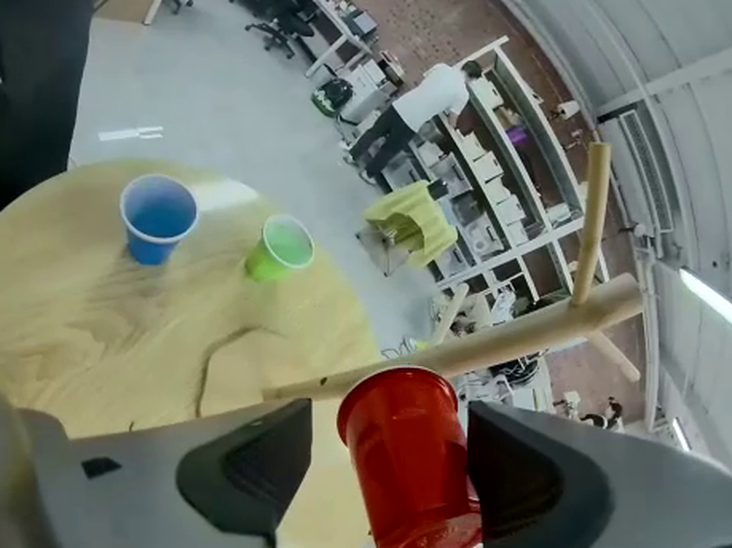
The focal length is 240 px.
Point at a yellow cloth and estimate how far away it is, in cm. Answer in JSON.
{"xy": [425, 223], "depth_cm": 159.7}
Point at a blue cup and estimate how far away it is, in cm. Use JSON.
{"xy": [176, 209], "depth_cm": 20.1}
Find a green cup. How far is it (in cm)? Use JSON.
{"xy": [289, 242], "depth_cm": 31.5}
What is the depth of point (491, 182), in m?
2.354
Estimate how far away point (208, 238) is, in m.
0.273
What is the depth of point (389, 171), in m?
2.594
